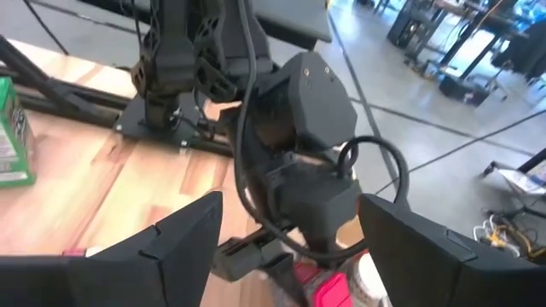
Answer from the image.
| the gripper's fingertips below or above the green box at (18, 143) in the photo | Below |
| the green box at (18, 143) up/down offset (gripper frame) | Down 4.6 cm |
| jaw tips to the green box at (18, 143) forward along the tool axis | 21.2 cm |
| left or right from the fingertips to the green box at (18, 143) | Left |
